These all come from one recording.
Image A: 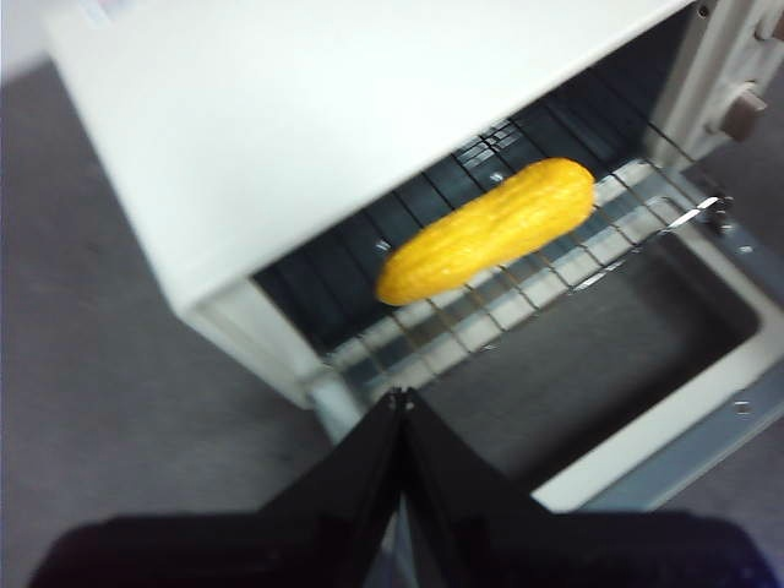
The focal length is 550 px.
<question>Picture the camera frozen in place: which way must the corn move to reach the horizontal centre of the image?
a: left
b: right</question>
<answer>a</answer>
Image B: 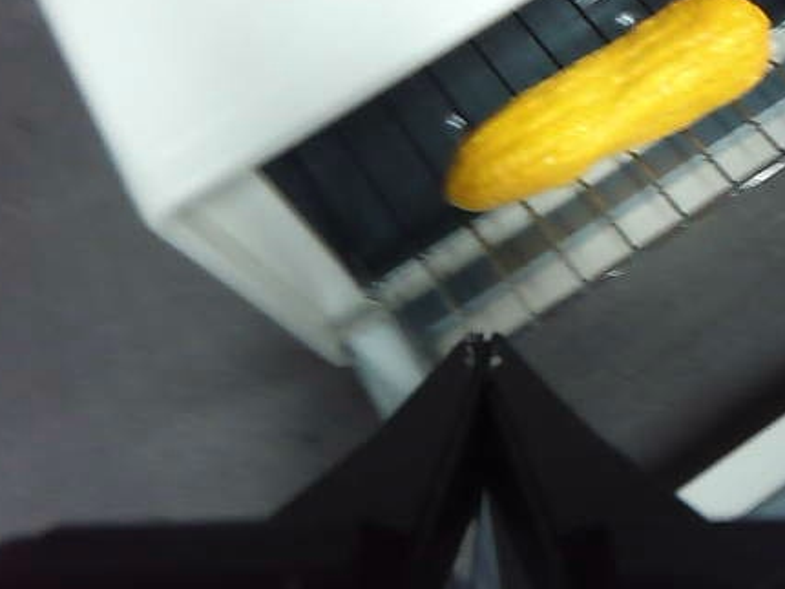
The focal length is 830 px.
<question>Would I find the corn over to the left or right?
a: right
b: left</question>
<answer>a</answer>
